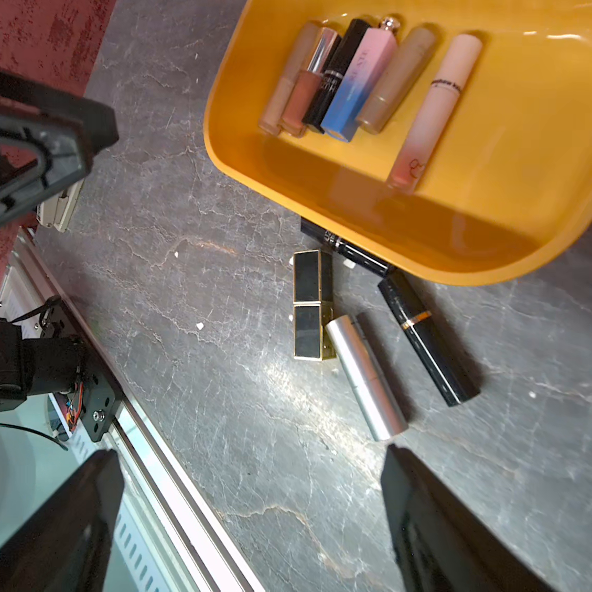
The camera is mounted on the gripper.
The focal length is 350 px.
How far is the silver tube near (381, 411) from my fingertips in centimetres? 15.2 cm from the fingertips.
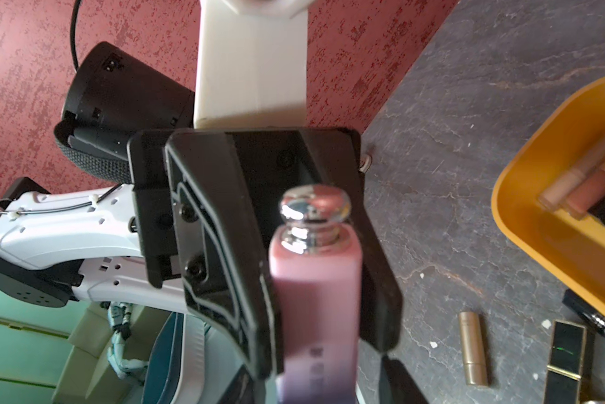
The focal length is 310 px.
How far is the pink gloss tube from my fingertips in centimetres? 4.8 cm from the fingertips.
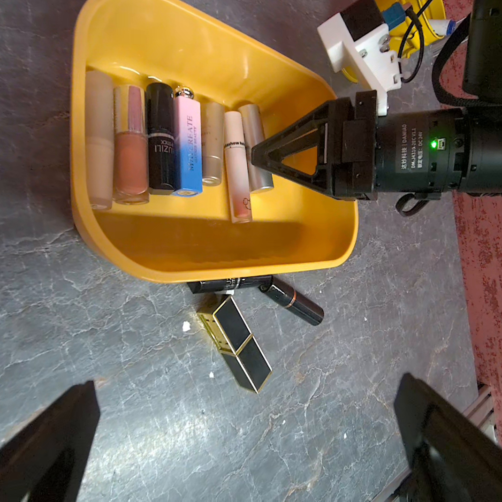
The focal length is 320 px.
How far is the shallow orange-yellow plastic storage box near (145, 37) from my fingertips in centimetres? 21.5 cm from the fingertips.
